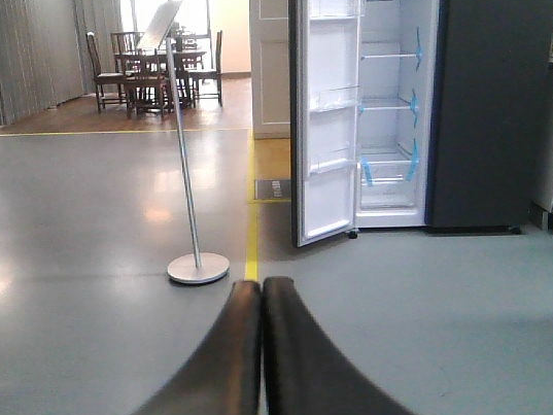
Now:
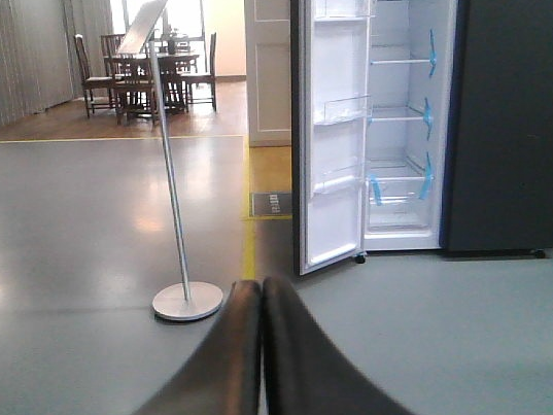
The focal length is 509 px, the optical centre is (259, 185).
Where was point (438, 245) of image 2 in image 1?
[423, 223]
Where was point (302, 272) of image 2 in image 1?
[299, 244]
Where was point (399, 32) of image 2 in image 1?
[390, 29]
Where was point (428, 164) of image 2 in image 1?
[415, 149]
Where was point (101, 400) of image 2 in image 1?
[125, 343]
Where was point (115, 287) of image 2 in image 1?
[133, 258]
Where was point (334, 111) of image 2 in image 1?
[327, 99]
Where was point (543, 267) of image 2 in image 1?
[518, 242]
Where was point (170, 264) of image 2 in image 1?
[182, 238]
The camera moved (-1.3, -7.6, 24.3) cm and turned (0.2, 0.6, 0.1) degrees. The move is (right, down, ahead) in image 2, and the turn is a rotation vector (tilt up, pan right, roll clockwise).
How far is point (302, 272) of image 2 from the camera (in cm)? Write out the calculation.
In image 1: (299, 244)
Lens distortion: small
With the camera's turn undone = (299, 244) rotated by (-0.2, -0.6, -0.1) degrees = (294, 246)
Shift in y = 246 - 272 = -26 px
Pixels from centre = 246 - 185 = 61 px
Depth = (focal length * move down - pixels from centre * move ahead) / shift = (509 * (-7.6) - 61 * 24.3) / (-26) = (-3868.4 - 1482.3) / (-26) = -5350.7 / (-26) = 205.8 cm
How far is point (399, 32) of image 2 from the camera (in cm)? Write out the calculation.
In image 1: (390, 29)
Lens distortion: small
With the camera's turn undone = (390, 29) rotated by (-0.2, -0.6, -0.1) degrees = (384, 31)
Shift in x = 384 - 399 = -15 px
Pixels from centre = 384 - 259 = 125 px
Depth = (focal length * move right - pixels from centre * move ahead) / shift = (509 * (-1.3) - 125 * 24.3) / (-15) = (-661.7 - 3037.5) / (-15) = -3699.2 / (-15) = 246.6 cm
